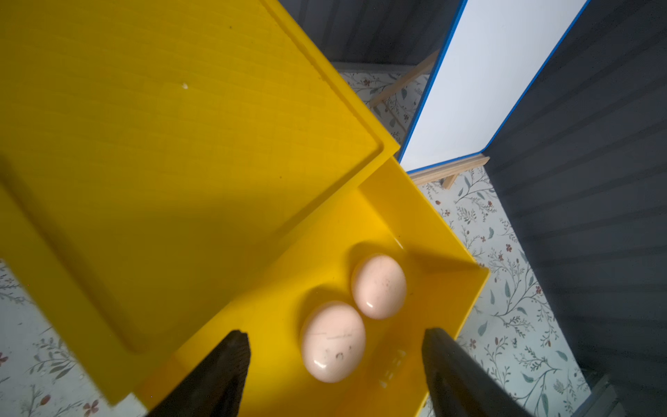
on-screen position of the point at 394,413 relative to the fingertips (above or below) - Below.
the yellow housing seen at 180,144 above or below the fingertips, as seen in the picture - Above.
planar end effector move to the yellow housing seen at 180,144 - 7.5 cm to the left / 6.2 cm up.
